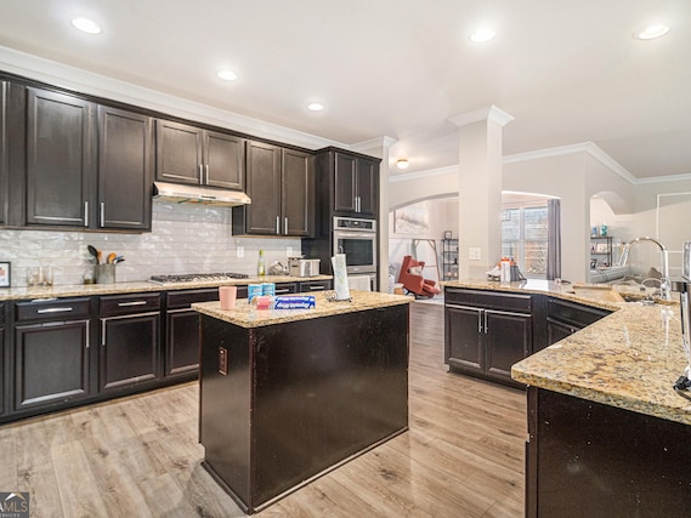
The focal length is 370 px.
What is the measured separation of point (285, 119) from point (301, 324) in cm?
319

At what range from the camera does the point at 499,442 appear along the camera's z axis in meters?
2.36

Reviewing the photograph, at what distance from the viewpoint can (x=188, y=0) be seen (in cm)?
223

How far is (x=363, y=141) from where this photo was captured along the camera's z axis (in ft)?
17.1

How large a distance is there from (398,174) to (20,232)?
5843mm

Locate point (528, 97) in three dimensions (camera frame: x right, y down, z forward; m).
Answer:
(1.81, -1.60, 3.67)

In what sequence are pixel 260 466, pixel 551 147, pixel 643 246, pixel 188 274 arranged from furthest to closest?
pixel 643 246 → pixel 551 147 → pixel 188 274 → pixel 260 466

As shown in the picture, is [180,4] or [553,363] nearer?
[553,363]

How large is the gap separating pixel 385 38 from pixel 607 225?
29.0 feet

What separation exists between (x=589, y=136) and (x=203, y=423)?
5.48 m

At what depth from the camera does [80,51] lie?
2.82 metres

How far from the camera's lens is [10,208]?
2.67 meters

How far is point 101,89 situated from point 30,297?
6.43 ft

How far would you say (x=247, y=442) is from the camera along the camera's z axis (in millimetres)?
1717

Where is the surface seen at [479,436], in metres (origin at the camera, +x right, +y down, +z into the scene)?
(0.88, 1.17, 2.44)

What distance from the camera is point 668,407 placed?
81cm

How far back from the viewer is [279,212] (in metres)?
4.33

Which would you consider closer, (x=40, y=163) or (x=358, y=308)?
(x=358, y=308)

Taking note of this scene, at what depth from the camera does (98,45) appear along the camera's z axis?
273cm

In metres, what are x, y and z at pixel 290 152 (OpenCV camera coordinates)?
(-0.66, -1.29, 4.45)

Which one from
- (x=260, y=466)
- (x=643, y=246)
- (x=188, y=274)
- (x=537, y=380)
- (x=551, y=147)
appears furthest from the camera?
(x=643, y=246)

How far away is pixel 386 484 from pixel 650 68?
3.77m

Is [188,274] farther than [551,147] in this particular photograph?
No
